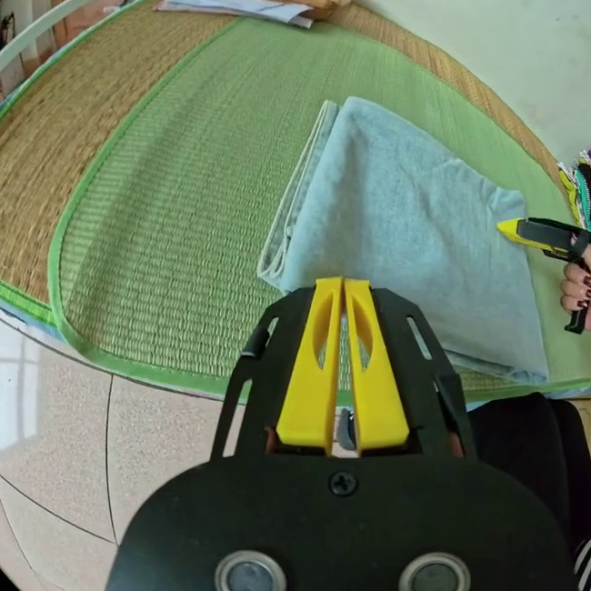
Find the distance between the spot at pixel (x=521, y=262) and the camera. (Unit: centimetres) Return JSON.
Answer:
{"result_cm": 23.6}
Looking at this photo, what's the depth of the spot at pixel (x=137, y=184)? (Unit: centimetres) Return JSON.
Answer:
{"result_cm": 15.6}
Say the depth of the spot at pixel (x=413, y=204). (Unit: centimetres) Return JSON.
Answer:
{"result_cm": 19.5}
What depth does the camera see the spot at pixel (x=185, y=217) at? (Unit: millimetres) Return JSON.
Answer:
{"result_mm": 162}
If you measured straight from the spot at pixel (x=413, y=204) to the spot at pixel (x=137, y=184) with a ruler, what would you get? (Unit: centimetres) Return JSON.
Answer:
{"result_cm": 21.6}
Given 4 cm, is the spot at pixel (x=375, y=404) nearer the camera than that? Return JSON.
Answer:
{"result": false}
